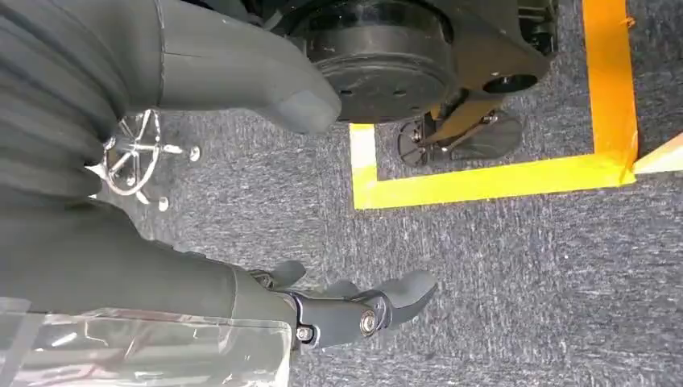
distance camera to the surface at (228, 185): 101.4 cm
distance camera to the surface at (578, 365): 60.0 cm
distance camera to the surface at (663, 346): 55.7 cm
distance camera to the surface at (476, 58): 27.6 cm
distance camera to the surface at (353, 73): 19.8 cm
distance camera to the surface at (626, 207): 58.9 cm
